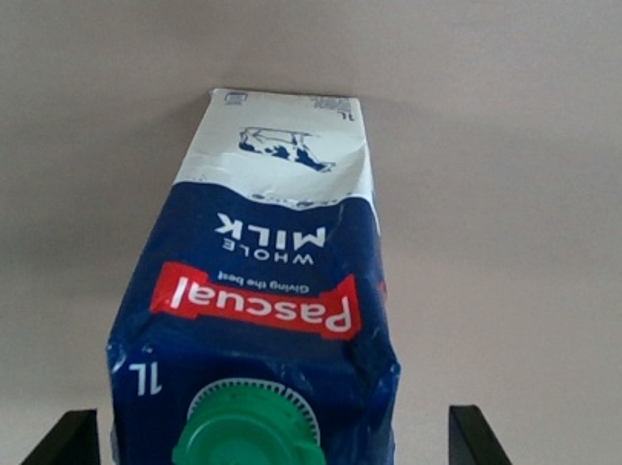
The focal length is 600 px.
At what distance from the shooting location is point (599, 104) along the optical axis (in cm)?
30.6

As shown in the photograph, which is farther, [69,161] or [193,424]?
[69,161]

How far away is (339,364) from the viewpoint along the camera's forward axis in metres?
0.136

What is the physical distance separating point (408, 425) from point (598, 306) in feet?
0.484

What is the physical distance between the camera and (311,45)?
0.945ft

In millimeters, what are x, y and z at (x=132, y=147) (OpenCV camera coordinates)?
(-94, -45, 311)

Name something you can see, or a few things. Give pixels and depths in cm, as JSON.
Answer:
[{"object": "milk", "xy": [264, 291], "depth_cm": 15.8}]

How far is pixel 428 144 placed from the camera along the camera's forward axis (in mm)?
315

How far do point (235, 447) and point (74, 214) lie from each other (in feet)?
0.774

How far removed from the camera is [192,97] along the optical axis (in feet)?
0.981

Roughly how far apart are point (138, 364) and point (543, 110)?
0.253 meters

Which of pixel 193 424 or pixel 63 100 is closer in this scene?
pixel 193 424

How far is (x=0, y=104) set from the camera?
298 mm

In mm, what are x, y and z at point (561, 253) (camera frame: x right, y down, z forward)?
(148, 12, 349)

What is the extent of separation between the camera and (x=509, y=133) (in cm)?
31.2

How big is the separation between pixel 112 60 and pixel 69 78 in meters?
0.024

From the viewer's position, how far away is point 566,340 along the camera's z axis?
38.0 centimetres

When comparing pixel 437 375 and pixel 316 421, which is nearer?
pixel 316 421
